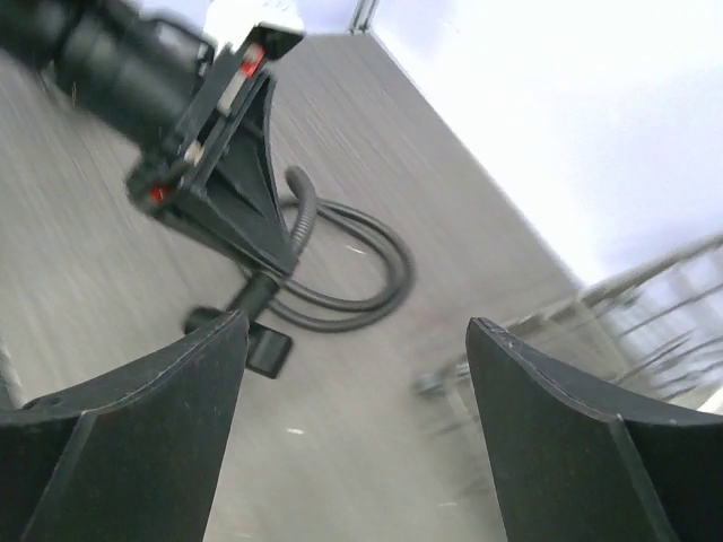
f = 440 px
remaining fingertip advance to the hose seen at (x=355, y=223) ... 34.0 centimetres
